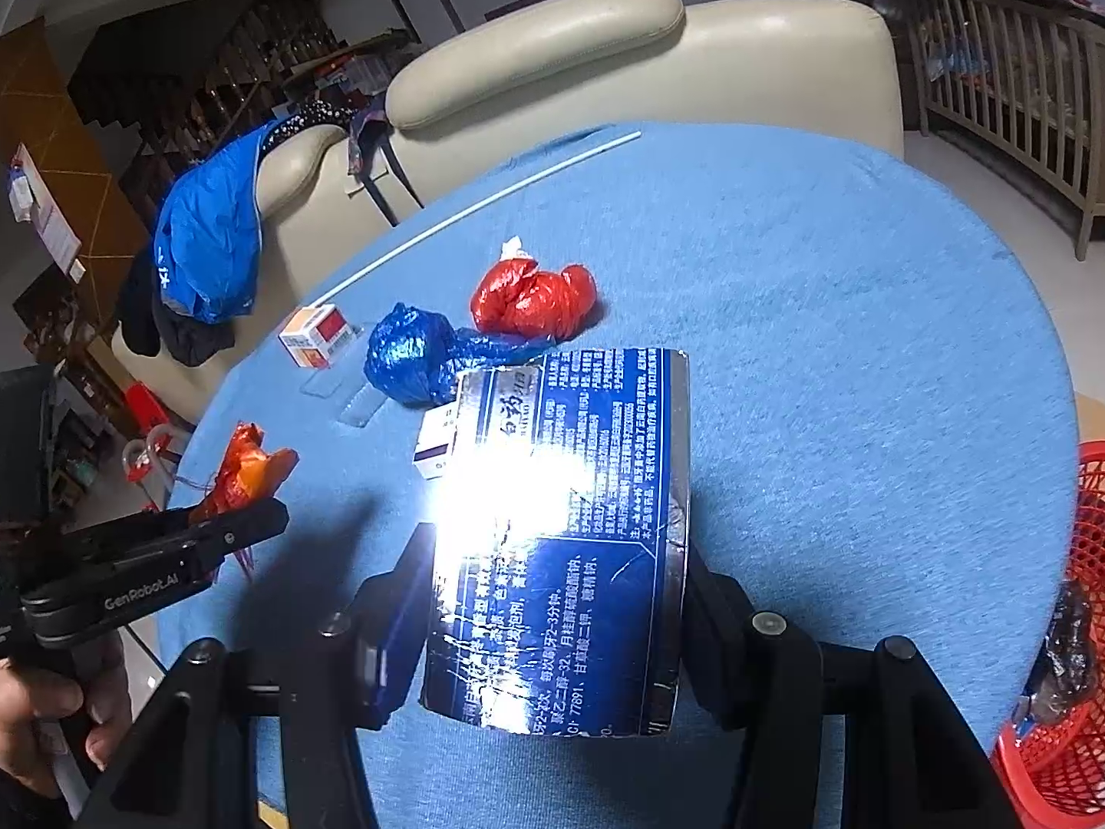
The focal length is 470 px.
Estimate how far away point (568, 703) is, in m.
0.083
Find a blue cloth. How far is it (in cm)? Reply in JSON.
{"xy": [206, 238], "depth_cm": 75.8}
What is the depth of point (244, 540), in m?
0.180
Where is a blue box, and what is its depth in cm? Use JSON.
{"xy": [559, 504], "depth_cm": 9.8}
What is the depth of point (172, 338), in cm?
102.5
